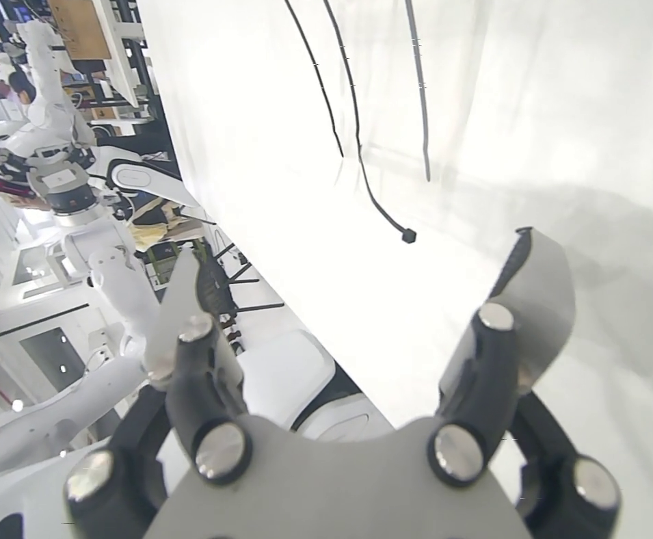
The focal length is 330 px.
> Can you tell how far the surface at (468, 9) is from the camera? Reply in plain English.
The surface at (468, 9) lies at roughly 109 mm from the camera.
> Depth ordering question: the surface at (301, 69) in front of the surface at (324, 286) relative to the camera? (Y/N)
Y
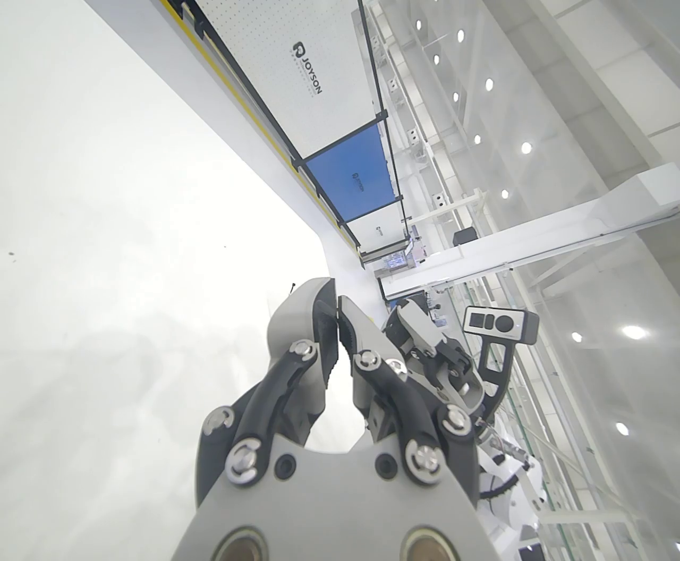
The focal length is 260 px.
> Can you tell how far the surface at (206, 476) is from the camera? Reply in plain English.
The surface at (206, 476) lies at roughly 64 mm from the camera.
> Depth ordering question: the surface at (177, 222) in front of the surface at (302, 50) relative to the camera? (Y/N)
Y
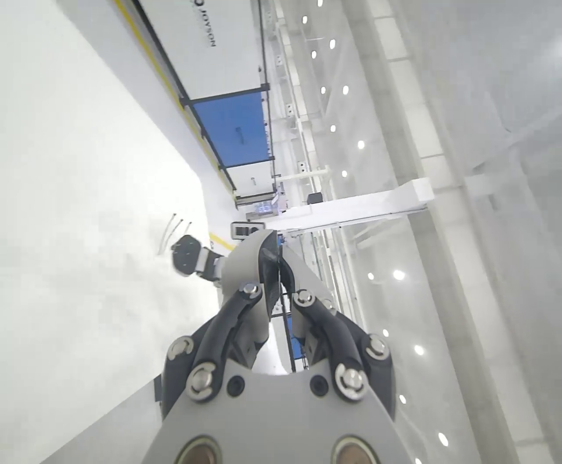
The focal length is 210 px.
> Can you tell how far the surface at (492, 282) is from the camera? Reply in plain English.
The surface at (492, 282) lies at roughly 2231 mm from the camera.
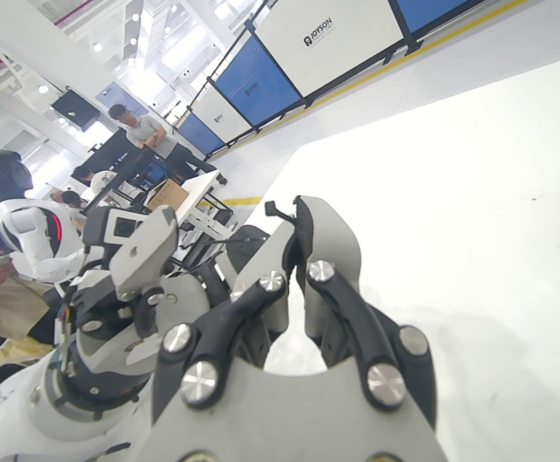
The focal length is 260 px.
> Can you tell how far the surface at (443, 182) is from the camera? Reply in plain English.
The surface at (443, 182) lies at roughly 287 mm from the camera.
